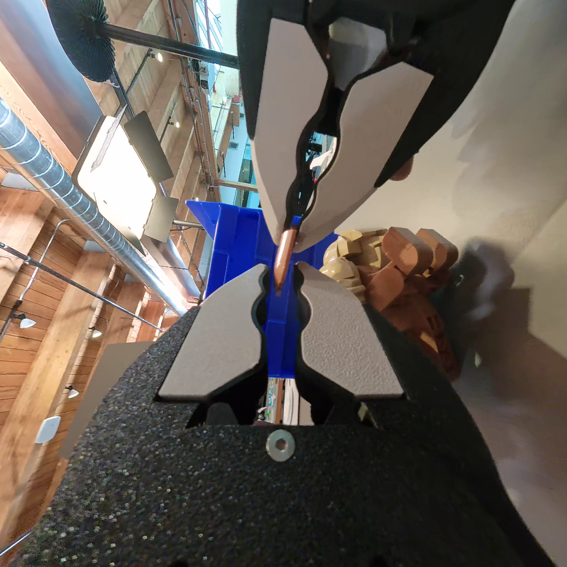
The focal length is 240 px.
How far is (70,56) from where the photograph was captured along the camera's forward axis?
1044 millimetres

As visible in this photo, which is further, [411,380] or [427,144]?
[427,144]

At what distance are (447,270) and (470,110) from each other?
0.341 feet

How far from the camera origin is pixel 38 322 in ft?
9.294

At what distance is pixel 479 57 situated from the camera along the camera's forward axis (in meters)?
0.081

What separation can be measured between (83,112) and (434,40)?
2.781m

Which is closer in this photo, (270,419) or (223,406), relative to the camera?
(223,406)

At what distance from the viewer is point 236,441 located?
0.051m

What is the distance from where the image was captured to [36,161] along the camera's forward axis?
5.653 feet

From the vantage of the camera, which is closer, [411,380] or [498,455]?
[411,380]

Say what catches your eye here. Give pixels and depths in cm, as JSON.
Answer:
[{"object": "grey table", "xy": [506, 184], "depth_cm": 12.2}, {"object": "blue bin", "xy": [242, 245], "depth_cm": 30.3}]

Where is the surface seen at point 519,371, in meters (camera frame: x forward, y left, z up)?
(0.105, -0.104, -0.039)

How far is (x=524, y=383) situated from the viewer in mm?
102

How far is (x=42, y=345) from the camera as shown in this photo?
2905 mm

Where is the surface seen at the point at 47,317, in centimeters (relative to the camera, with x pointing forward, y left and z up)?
(294.7, 292.5, -41.5)

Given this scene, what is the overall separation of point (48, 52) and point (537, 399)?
8.695 feet

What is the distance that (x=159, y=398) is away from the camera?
63mm

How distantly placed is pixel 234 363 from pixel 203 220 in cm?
33.1
